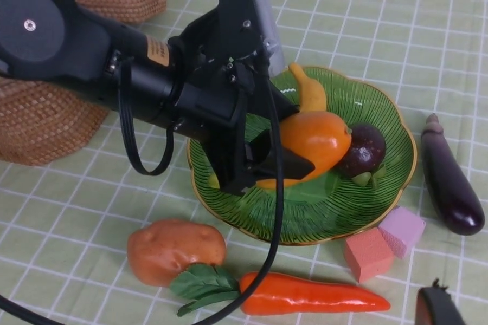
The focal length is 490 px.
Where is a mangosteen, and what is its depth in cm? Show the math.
Pixel: (357, 167)
Edges: (355, 182), (375, 127)
Apparent span = √((375 - 355)² + (182 - 127)²) = 59 px
Physical span ≈ 6.3 cm
Distance = focal length · physical span / apparent span = 490 · 6.3 / 59 = 52.3 cm
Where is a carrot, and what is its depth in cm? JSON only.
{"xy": [287, 294], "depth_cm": 45.7}
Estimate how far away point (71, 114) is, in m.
0.55
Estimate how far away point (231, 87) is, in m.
0.36
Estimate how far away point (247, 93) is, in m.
0.38
